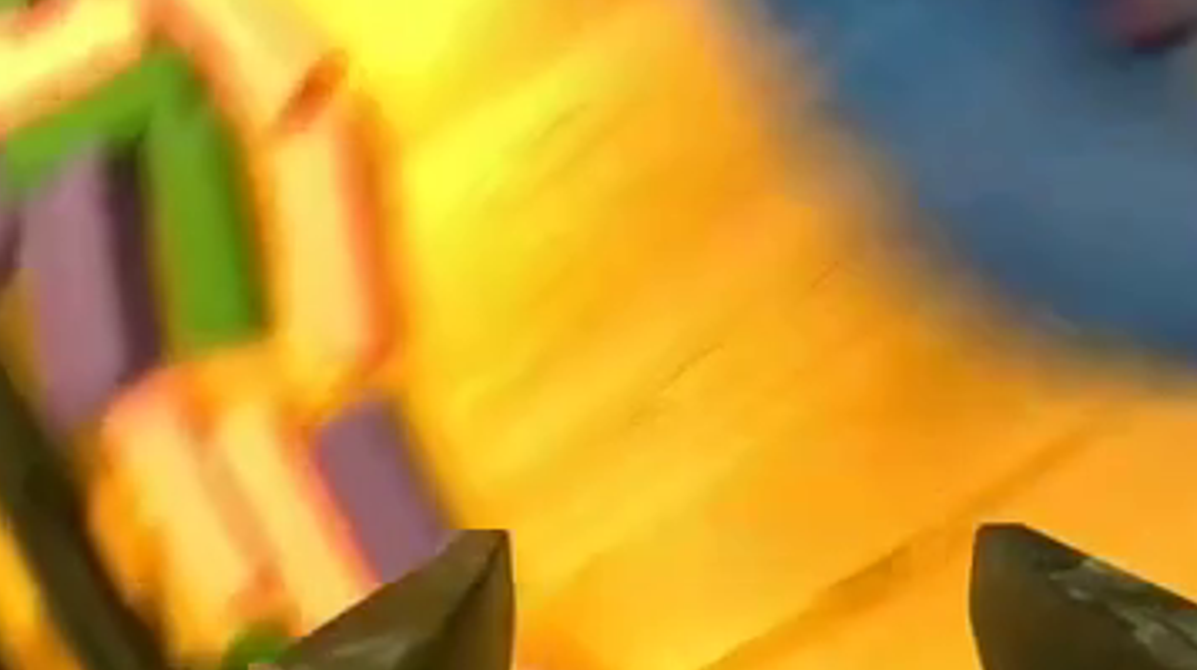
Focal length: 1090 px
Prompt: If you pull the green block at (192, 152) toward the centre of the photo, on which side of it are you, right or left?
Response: Right

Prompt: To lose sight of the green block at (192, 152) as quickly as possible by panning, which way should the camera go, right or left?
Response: Right

